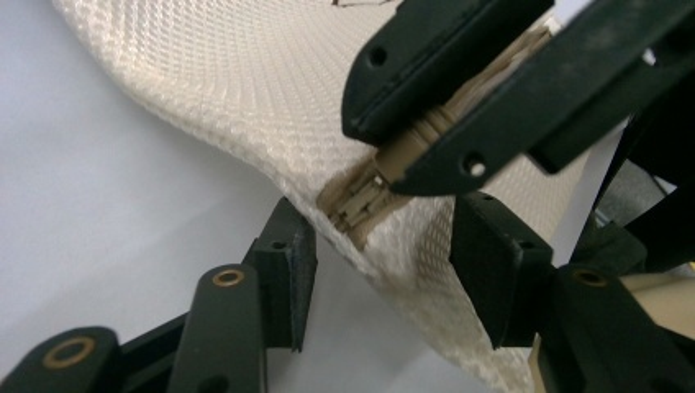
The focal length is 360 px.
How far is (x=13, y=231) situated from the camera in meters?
0.096

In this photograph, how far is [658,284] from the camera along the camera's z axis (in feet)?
0.772

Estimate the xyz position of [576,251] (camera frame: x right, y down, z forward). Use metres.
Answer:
(0.163, 0.039, 0.252)

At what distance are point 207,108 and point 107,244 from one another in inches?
2.00

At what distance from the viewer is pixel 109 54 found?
3.91 inches

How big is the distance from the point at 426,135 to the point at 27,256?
4.27 inches

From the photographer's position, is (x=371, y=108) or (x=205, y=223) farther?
(x=205, y=223)

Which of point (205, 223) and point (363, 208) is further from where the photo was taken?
point (205, 223)

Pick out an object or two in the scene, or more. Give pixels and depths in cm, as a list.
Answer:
- beige zipper (361, 200): 7.3 cm

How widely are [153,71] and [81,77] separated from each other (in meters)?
0.045

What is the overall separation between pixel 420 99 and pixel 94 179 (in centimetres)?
10.5

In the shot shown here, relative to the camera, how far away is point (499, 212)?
0.082 meters

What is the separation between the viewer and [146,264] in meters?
0.104

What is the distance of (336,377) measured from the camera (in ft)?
0.350

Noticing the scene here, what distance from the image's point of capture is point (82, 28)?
100mm

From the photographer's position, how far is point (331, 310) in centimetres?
11.6

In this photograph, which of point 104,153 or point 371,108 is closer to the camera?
point 371,108

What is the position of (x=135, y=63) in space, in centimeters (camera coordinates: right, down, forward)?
(-6.1, -3.8, 10.1)
